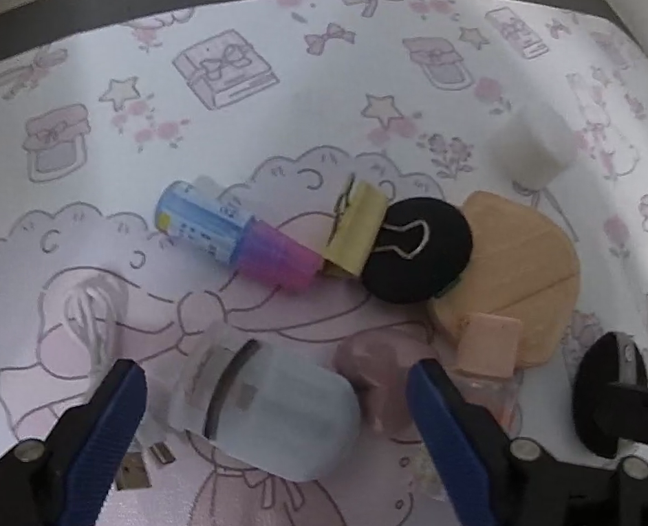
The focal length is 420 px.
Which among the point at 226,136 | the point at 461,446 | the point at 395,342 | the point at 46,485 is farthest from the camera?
the point at 226,136

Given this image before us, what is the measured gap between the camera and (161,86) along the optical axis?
0.164 m

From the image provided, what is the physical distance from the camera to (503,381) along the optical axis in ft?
0.397

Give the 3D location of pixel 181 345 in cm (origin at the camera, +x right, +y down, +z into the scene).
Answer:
(-4.8, 2.8, 13.5)

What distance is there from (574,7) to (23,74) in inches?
15.52

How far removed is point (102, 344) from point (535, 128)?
19.0 centimetres

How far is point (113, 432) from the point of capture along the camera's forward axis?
0.083 m

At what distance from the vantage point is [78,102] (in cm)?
15.5

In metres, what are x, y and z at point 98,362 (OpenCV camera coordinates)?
(-0.077, 0.035, 0.128)

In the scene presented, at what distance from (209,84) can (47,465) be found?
159 millimetres

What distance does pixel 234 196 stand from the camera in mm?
155

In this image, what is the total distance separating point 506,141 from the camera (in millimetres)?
177

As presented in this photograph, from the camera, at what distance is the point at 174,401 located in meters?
0.122

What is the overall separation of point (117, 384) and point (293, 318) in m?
0.068

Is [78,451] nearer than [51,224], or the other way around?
[78,451]

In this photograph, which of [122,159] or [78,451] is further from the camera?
[122,159]

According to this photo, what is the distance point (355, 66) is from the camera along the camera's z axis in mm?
185

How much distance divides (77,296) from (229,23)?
0.480 feet

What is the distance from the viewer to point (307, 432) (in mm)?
118

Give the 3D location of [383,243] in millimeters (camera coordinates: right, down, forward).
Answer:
(20, -6, 142)

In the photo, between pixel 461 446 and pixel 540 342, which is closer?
pixel 461 446

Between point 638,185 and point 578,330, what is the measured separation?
117mm

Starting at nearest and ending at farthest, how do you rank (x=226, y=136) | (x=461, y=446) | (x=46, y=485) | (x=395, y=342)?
1. (x=46, y=485)
2. (x=461, y=446)
3. (x=395, y=342)
4. (x=226, y=136)
